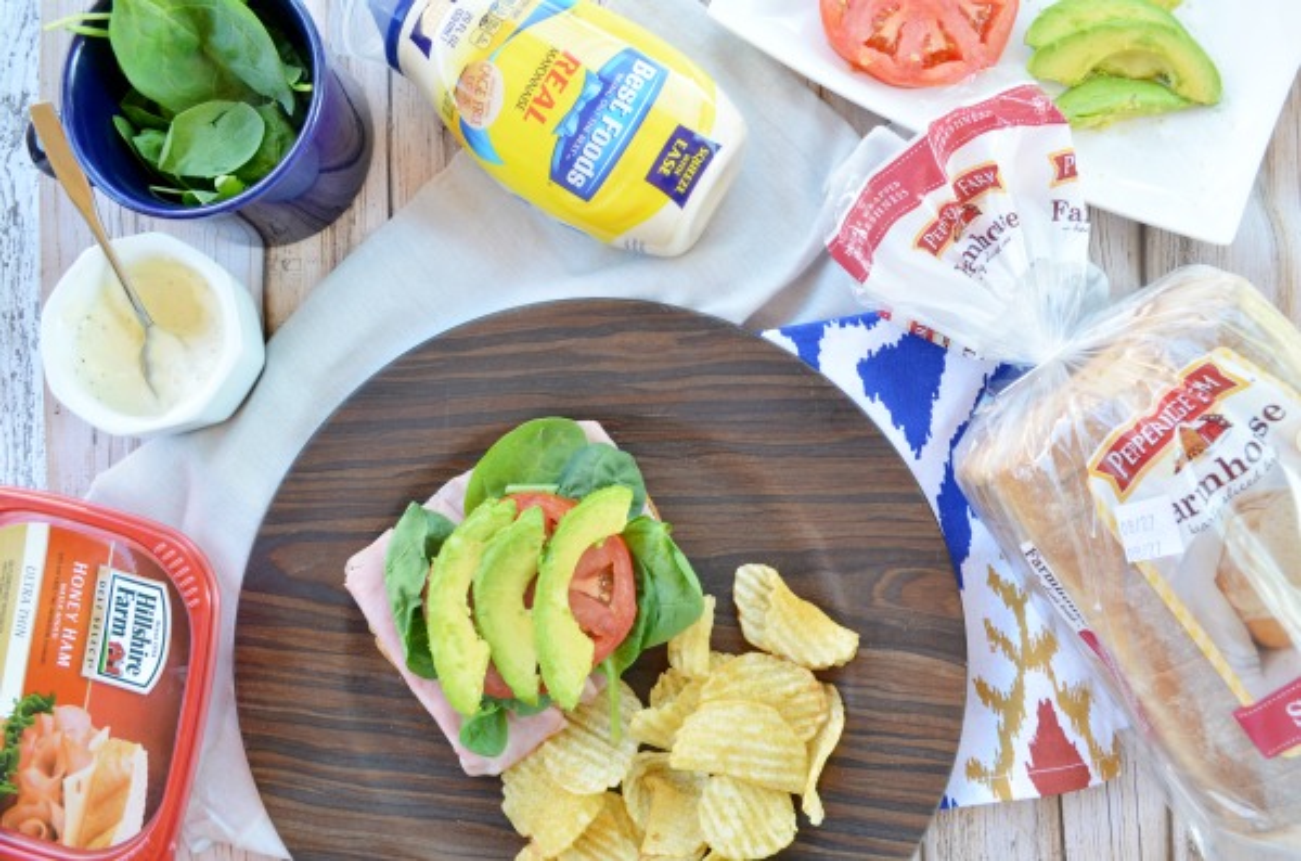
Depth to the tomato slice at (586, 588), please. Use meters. 0.833m
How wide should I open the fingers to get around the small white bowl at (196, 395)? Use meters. 0.094m
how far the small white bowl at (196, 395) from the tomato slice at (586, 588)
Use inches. 7.4in
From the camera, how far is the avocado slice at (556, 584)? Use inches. 32.0in
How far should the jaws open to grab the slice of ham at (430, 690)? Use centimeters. 10.7cm
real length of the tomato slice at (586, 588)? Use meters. 0.064m
